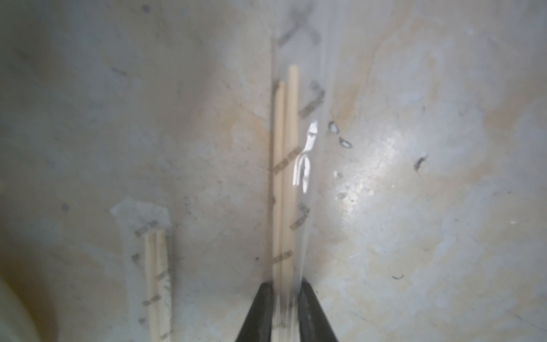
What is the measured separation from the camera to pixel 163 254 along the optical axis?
84 millimetres

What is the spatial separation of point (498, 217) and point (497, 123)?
0.125 feet

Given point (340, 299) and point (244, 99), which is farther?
point (340, 299)

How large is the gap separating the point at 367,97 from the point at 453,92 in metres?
0.028

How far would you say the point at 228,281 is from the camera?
0.090 m

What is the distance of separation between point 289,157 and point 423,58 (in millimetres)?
52

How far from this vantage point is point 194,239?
82 millimetres

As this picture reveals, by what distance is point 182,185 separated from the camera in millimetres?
75

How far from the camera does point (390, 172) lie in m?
0.073

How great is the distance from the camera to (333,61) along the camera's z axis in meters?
0.062

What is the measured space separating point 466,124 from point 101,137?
0.426 feet

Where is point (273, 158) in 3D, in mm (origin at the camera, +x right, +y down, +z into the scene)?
(-2, -8, 72)

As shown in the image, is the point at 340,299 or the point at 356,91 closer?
the point at 356,91

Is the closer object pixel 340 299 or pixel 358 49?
pixel 358 49

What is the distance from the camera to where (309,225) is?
81 millimetres

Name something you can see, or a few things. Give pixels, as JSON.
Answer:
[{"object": "clear plastic sleeve", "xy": [302, 207]}]

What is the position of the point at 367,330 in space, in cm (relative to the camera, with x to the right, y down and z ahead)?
(4.6, 7.4, 10.1)

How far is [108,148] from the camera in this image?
2.74 inches
